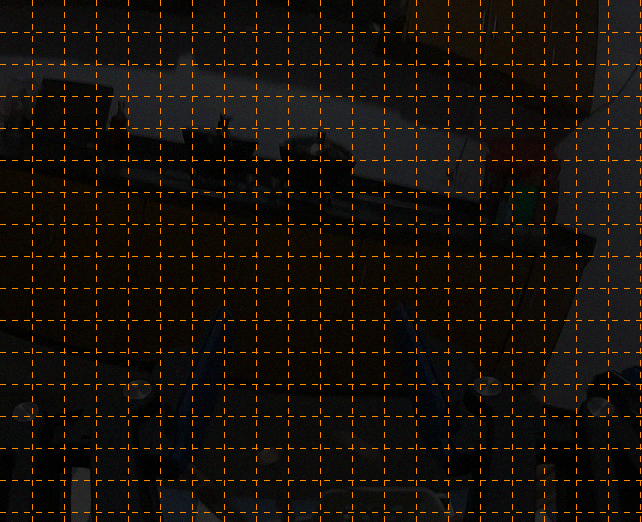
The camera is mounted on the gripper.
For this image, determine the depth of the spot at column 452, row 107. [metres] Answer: 1.88 meters
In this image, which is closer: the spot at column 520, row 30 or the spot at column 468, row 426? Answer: The spot at column 468, row 426
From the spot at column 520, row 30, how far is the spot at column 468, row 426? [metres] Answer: 1.95 meters
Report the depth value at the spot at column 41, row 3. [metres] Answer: 1.29 meters
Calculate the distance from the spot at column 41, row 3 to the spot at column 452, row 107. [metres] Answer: 2.24 meters
